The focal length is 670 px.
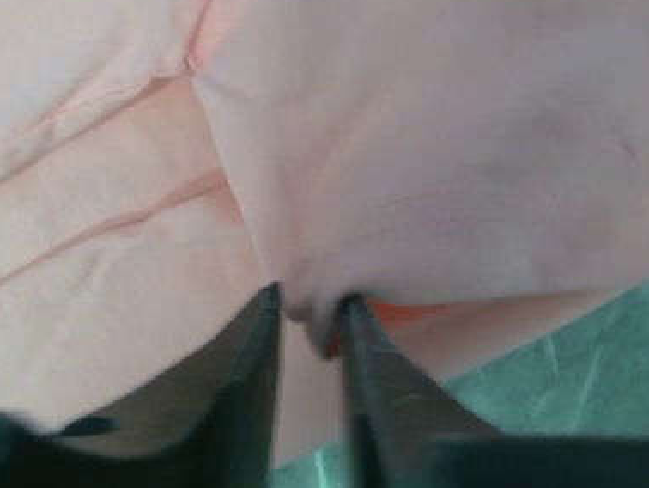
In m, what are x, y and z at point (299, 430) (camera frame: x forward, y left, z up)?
(0.197, 0.007, -0.054)

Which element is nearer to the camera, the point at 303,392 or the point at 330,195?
the point at 330,195

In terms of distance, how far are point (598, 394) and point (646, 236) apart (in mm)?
60

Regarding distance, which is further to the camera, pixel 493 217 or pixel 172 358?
pixel 172 358

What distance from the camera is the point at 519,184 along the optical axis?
0.563ft

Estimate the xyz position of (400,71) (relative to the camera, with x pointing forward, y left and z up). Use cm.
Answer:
(17.1, -2.0, 4.4)

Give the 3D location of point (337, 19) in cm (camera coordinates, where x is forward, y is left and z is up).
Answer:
(16.8, -0.3, 5.7)

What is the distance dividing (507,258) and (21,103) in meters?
0.135

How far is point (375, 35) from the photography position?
0.170 m

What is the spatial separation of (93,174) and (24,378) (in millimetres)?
65

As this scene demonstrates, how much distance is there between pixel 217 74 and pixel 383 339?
8.8cm

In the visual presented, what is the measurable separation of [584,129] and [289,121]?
7.7 centimetres

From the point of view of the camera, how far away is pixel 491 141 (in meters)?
0.171

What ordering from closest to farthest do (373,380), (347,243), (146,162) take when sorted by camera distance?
(373,380) < (347,243) < (146,162)

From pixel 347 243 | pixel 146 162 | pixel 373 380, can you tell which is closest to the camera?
pixel 373 380

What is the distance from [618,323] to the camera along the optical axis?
0.669 feet

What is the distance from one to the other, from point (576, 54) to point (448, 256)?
6.4 centimetres

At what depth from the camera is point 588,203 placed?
0.173 meters

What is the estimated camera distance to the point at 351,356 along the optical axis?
108 mm

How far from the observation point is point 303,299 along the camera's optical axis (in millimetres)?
163

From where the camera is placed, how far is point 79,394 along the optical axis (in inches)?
7.93

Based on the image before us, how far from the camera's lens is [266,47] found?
0.545 feet

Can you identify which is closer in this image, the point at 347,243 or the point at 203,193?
the point at 347,243
